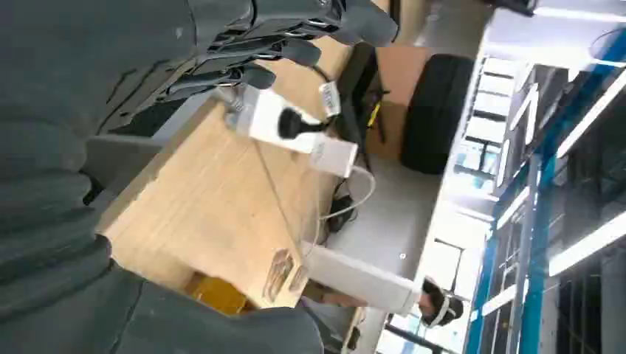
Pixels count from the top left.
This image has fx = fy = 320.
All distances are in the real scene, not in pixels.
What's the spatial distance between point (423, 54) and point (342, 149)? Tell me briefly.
They're about 44.8 cm apart.

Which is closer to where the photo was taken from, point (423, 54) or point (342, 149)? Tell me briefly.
Point (342, 149) sits closer.

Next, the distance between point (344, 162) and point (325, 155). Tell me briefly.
approx 3.2 cm

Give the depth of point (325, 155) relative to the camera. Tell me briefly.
49.9 cm or so.

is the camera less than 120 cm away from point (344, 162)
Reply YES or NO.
YES

